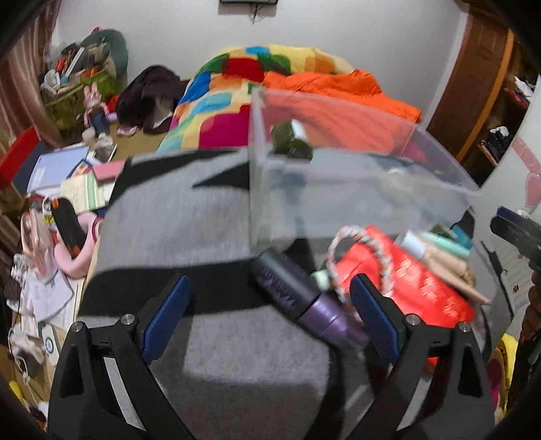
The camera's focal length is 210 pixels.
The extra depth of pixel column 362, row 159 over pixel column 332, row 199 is 13.7 cm.
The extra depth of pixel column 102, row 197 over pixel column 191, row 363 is 34.6 cm.
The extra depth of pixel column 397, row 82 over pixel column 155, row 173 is 122.4 cm.
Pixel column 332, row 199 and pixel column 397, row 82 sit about 220.3 cm from each other.
